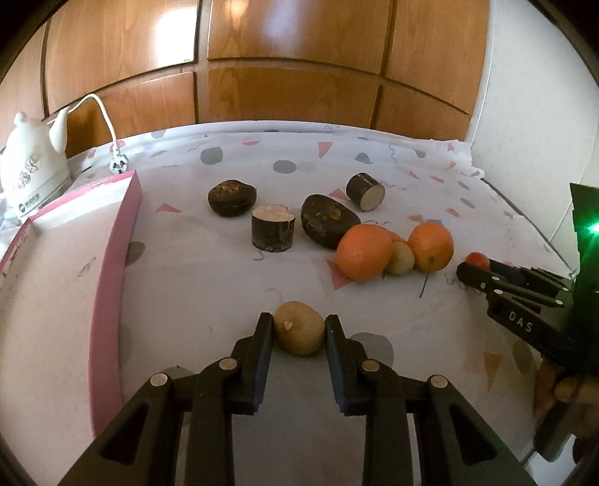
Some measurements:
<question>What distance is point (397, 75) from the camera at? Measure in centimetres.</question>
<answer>About 36.5 cm.</answer>
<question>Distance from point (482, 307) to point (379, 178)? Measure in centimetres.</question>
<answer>About 22.3 cm.</answer>
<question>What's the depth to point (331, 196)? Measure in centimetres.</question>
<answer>About 24.3 cm.</answer>
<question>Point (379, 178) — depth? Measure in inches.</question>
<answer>About 11.8 in.</answer>
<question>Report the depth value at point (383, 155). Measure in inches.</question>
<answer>About 13.5 in.</answer>
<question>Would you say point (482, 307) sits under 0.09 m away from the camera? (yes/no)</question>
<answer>No.</answer>
